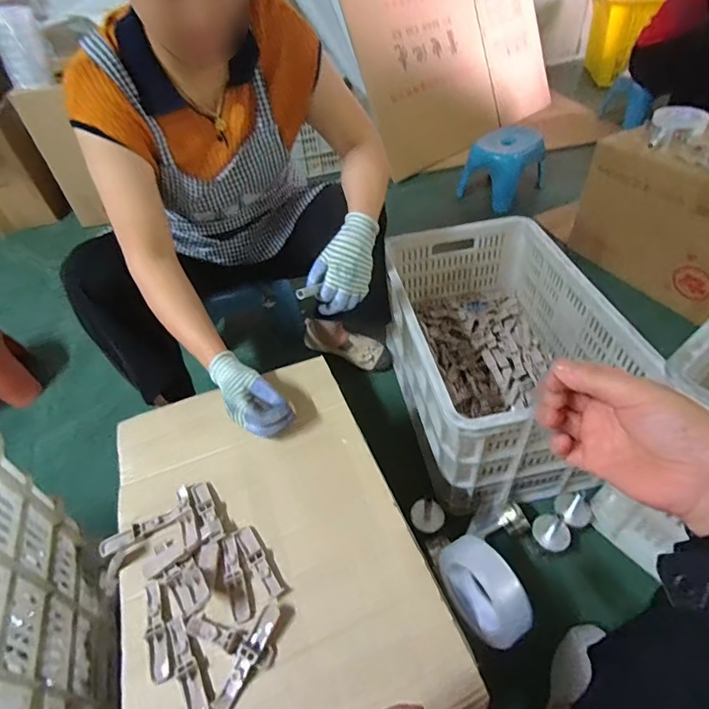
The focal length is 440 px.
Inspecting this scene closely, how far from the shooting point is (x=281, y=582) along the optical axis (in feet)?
1.735

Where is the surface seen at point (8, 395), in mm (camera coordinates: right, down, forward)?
(-866, 103, 1119)

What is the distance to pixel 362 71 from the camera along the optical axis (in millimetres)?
1712

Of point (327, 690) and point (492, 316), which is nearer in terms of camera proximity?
point (327, 690)

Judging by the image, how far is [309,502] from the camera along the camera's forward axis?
1.979 ft

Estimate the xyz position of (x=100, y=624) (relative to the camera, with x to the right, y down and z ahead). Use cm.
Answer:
(-41.9, 44.5, 74.7)

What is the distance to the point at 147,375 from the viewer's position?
2.661 ft

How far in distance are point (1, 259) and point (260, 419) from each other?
1675 millimetres

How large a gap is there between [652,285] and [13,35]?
215.1cm

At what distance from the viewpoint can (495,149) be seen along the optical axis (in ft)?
5.464

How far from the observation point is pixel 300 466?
643 millimetres

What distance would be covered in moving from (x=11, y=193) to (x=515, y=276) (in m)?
1.940

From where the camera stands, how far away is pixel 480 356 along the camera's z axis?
1.021 m

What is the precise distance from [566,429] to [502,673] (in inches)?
21.36

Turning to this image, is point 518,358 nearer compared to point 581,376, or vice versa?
point 581,376

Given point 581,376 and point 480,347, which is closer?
point 581,376

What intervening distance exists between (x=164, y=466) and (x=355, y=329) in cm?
62.4

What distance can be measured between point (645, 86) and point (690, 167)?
1.338 meters

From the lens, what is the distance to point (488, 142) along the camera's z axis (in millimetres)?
1667

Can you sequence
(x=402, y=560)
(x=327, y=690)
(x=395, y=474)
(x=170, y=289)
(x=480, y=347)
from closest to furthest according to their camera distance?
1. (x=327, y=690)
2. (x=402, y=560)
3. (x=170, y=289)
4. (x=395, y=474)
5. (x=480, y=347)

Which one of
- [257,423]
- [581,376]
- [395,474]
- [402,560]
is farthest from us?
[395,474]

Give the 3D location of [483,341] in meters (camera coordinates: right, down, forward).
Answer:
(0.309, -0.032, 1.052)

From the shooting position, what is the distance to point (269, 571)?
53.2cm
